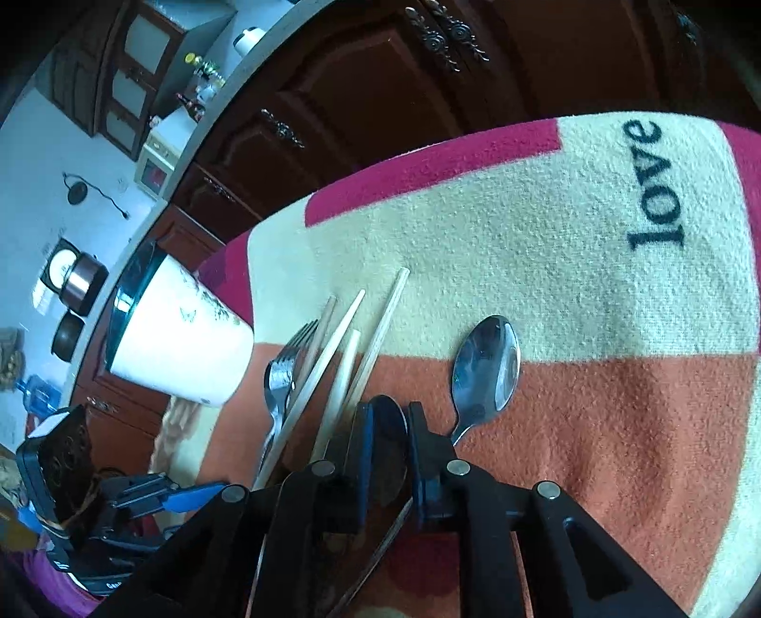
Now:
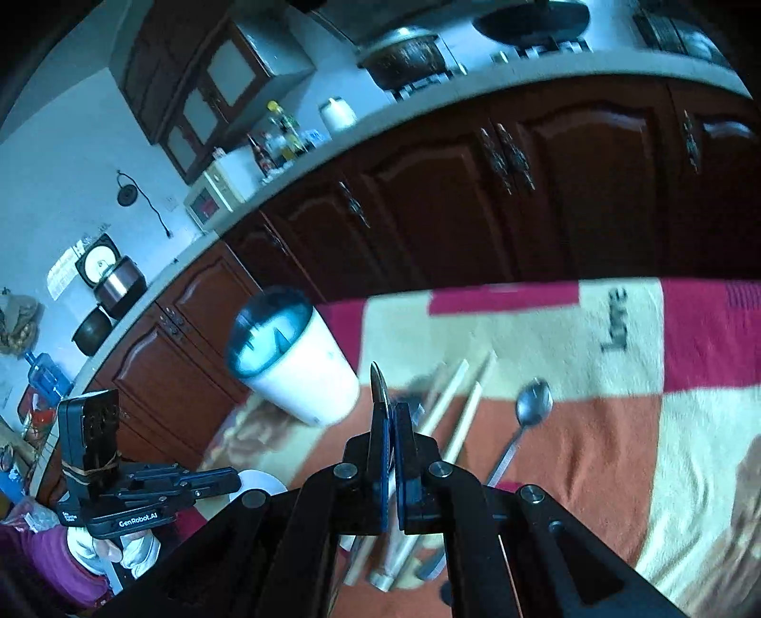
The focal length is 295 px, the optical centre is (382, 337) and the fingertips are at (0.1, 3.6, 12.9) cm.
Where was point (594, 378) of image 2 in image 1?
[619, 309]
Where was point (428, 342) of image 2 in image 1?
[314, 269]
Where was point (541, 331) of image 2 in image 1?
[491, 212]
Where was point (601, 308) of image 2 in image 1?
[614, 154]
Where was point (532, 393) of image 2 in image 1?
[483, 347]
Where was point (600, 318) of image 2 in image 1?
[616, 173]
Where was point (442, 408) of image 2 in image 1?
[319, 372]
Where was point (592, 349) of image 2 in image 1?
[608, 242]
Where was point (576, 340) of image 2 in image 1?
[567, 223]
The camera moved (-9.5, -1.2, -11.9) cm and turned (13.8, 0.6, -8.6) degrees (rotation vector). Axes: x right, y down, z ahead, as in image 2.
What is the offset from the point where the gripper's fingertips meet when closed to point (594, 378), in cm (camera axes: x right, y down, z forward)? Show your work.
In image 1: (619, 309)
Lens distortion: too large to triangulate
Estimated depth ≈ 20.0 cm
Right of the camera ≈ 17.9 cm
Down from the camera ≈ 3.4 cm
From the fingertips = (right, down, depth) - fingertips = (17.9, 3.4, 20.0) - (0.1, 3.6, 12.9) = (17.8, -0.2, 7.1) cm
Between the fingers? no
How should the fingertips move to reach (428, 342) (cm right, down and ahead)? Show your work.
In image 1: (314, 269)
Lens distortion: small
Without the rotation = (314, 269) rotated by (-13.8, -0.6, 8.6) degrees = (318, 332)
Parallax in x = 318 - 428 = -110 px
Pixels from centre = 318 - 382 = -64 px
Depth = (focal length · move right - pixels from centre · move ahead) / parallax = (295 · (-9.5) - (-64) · (-11.9)) / (-110) = (-2802.5 - 761.6) / (-110) = -3564.1 / (-110) = 32.4 cm
Right of the camera = (x - centre x) · depth / focal length = (428 - 382) · 32.4 / 295 = 5.1 cm
Down from the camera = (y - centre y) · depth / focal length = (342 - 337) · 32.4 / 295 = 0.5 cm
From the fingertips = (right, down, depth) - fingertips = (5.1, 0.5, 32.4) - (0.1, 3.6, 12.9) = (5.0, -3.1, 19.5) cm
Between the fingers? no
